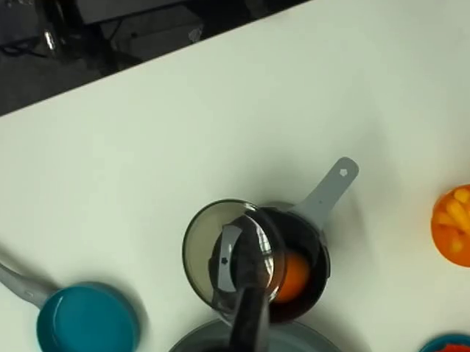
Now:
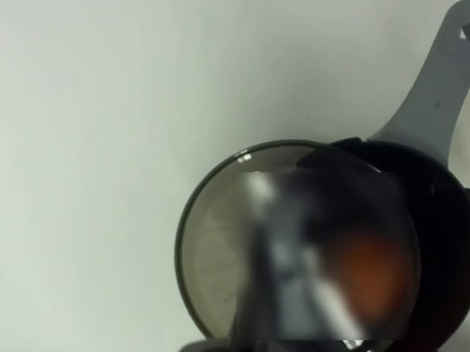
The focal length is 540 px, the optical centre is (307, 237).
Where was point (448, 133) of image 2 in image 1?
[323, 217]
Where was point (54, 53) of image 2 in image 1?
[164, 124]
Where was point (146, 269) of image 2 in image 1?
[179, 240]
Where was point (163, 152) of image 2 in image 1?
[202, 184]
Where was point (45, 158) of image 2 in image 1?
[146, 172]
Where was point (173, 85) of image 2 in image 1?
[216, 153]
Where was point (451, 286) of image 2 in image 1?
[311, 292]
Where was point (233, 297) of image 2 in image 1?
[203, 263]
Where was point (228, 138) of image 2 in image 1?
[236, 185]
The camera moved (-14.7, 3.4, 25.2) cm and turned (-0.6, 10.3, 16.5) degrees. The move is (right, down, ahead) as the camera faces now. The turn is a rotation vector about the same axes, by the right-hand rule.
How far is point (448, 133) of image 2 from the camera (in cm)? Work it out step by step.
Match in image 1: (323, 217)
Lens distortion: small
With the camera's turn undone = (323, 217) rotated by (0.6, -10.3, -16.5) degrees = (219, 221)
Disparity in x = 219 − 448 = -229 px
Pixels from centre = 219 − 307 = -88 px
Depth = (focal length × move right − pixels from centre × move ahead) ÷ disparity = (540 × (-14.7) − (-88) × 25.2) ÷ (-229) = (-7938 − (-2217.6)) ÷ (-229) = -5720.4 ÷ (-229) = 25.0 cm
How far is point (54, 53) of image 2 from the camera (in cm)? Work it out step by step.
Match in image 1: (164, 124)
Lens distortion: small
With the camera's turn undone = (164, 124) rotated by (0.6, -10.3, -16.5) degrees = (25, 173)
Disparity in y = 173 − 53 = 120 px
Pixels from centre = 173 − 237 = -64 px
Depth = (focal length × move down − pixels from centre × move ahead) ÷ disparity = (540 × 3.4 − (-64) × 25.2) ÷ 120 = (1836 − (-1612.8)) ÷ 120 = 3448.8 ÷ 120 = 28.7 cm
